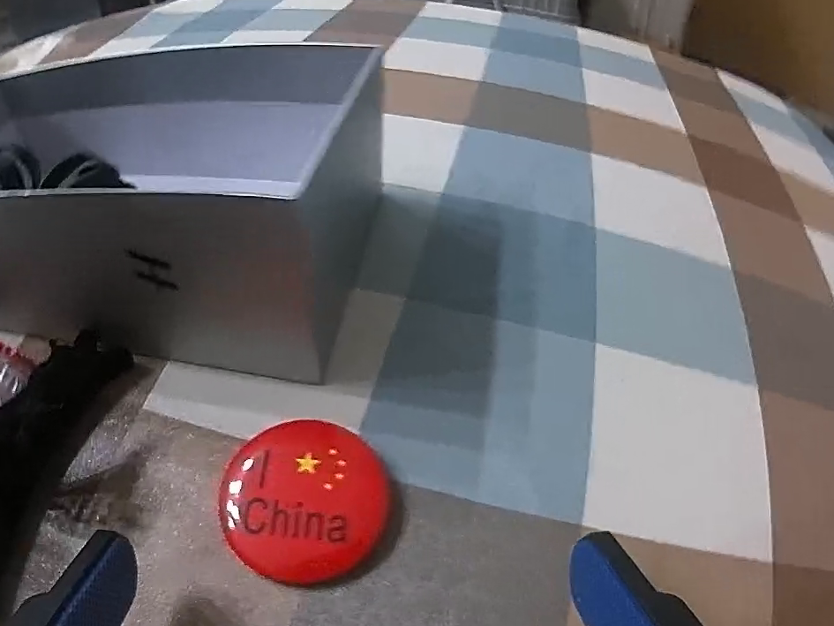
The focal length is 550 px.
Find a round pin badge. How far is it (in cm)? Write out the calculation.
Position in the image: (305, 491)
Opposite edges: (219, 502), (389, 502)
Size in the image = 389 - 219 = 170 px
Actual size ≈ 4.3 cm
Distance = focal length * actual size / size in the image = 550 * 4.3 / 170 = 13.9 cm
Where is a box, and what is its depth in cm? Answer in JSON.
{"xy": [251, 152], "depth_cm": 20.1}
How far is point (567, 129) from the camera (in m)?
0.248
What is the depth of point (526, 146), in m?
0.236
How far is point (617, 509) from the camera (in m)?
0.132
